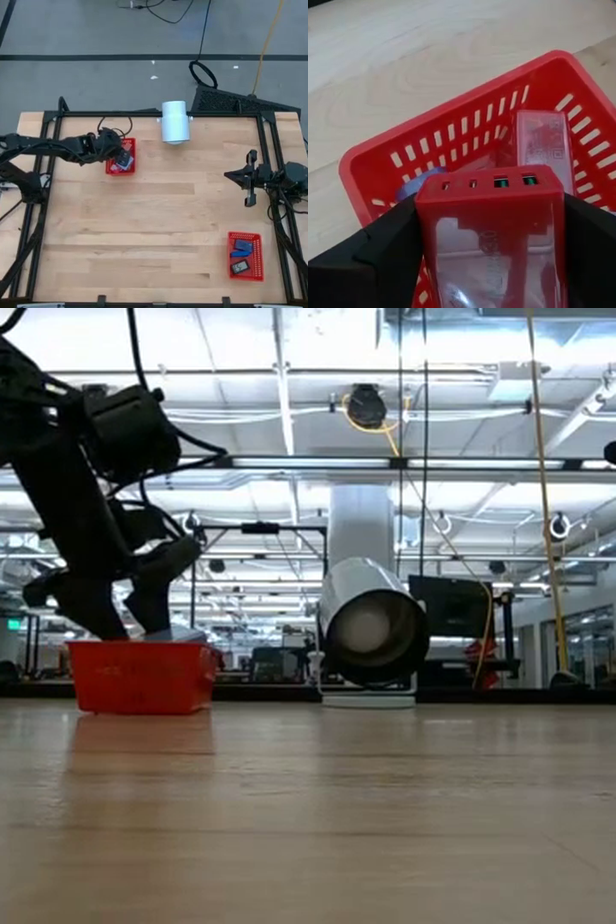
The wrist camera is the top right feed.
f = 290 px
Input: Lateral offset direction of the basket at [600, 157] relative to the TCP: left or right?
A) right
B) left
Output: A)
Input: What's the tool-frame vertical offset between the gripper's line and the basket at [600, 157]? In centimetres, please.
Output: Up 0.7 centimeters
